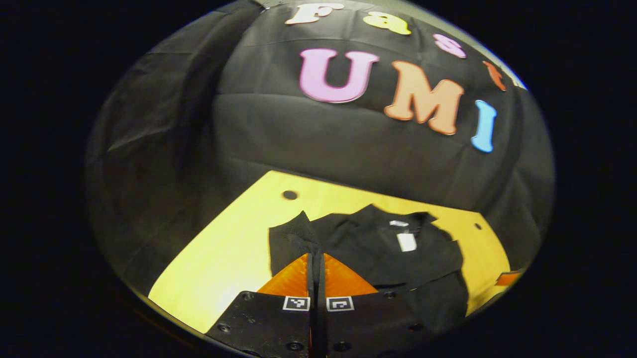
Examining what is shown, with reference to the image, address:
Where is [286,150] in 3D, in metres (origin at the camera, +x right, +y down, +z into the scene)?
(-0.133, -0.145, 0.649)

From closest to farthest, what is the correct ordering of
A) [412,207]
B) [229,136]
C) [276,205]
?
[276,205] < [412,207] < [229,136]

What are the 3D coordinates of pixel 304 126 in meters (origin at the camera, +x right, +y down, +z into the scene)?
(-0.055, -0.247, 0.590)

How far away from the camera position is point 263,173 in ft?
2.348

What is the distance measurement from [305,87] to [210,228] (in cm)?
61.9

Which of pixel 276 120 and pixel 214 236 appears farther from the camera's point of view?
pixel 276 120

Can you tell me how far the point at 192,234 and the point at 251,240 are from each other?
0.553m

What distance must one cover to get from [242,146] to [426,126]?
0.812 meters

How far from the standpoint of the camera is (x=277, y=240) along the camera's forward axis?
288 mm

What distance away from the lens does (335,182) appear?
2.214 feet

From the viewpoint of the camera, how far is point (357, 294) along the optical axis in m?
0.073

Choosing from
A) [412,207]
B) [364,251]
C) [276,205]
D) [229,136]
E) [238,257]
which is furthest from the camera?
[229,136]

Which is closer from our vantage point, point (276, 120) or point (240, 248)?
point (240, 248)

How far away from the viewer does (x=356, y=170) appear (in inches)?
24.96

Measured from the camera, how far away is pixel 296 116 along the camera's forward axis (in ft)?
1.893

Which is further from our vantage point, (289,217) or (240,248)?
(289,217)

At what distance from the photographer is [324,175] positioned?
2.195 ft

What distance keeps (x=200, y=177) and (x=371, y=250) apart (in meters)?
0.789

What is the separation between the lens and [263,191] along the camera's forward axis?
0.449m

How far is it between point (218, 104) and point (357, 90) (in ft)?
2.171

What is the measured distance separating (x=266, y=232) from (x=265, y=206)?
0.101 metres

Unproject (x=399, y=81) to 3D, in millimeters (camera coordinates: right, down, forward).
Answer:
(307, -426, 424)

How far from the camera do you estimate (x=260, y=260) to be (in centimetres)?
23.7
